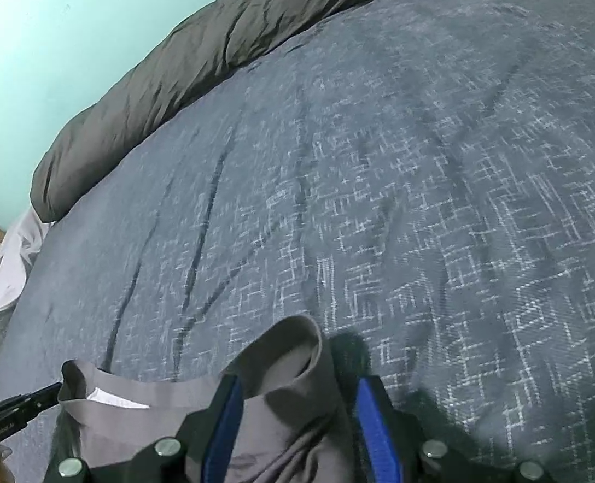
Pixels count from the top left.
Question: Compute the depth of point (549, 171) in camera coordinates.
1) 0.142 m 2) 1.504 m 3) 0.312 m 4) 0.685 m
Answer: 1) 0.142 m

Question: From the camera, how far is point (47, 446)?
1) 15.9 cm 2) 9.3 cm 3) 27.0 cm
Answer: 3) 27.0 cm

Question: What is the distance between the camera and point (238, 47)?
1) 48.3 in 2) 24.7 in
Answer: 2) 24.7 in

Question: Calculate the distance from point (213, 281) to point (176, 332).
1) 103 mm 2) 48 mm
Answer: 2) 48 mm

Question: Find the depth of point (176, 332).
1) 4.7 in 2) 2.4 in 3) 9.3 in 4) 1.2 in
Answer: 3) 9.3 in

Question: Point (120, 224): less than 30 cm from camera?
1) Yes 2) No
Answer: 2) No

